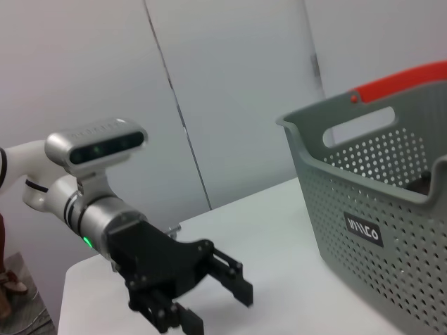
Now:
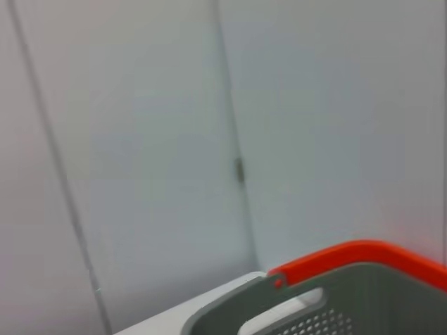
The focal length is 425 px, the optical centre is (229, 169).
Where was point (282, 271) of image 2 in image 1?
[356, 90]
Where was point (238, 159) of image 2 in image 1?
[314, 56]
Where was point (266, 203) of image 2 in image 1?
[343, 91]
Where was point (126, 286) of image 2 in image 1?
[224, 176]
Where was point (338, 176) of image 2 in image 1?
[405, 26]
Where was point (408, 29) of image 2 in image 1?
out of view
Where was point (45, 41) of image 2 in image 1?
out of view
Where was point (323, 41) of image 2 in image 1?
out of view
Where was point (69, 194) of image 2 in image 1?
[176, 93]
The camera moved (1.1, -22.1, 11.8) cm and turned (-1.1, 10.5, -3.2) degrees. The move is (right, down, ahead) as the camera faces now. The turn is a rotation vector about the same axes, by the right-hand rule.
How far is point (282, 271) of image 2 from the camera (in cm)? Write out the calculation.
In image 1: (356, 90)
Lens distortion: small
Corrected for the turn = (356, 90) rotated by (1.1, -10.5, 3.2) degrees = (279, 89)
Shift in y = 89 - 271 = -182 px
Pixels from centre = 89 - 169 = -80 px
Depth = (focal length * move down - pixels from centre * move ahead) / shift = (425 * (-22.1) - (-80) * 11.8) / (-182) = (-9392.5 - (-944)) / (-182) = -8448.5 / (-182) = 46.4 cm
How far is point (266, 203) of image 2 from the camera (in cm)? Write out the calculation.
In image 1: (343, 91)
Lens distortion: small
Corrected for the turn = (343, 91) rotated by (1.1, -10.5, 3.2) degrees = (267, 89)
Shift in y = 89 - 203 = -114 px
Pixels from centre = 89 - 169 = -80 px
Depth = (focal length * move down - pixels from centre * move ahead) / shift = (425 * (-22.1) - (-80) * 11.8) / (-114) = (-9392.5 - (-944)) / (-114) = -8448.5 / (-114) = 74.1 cm
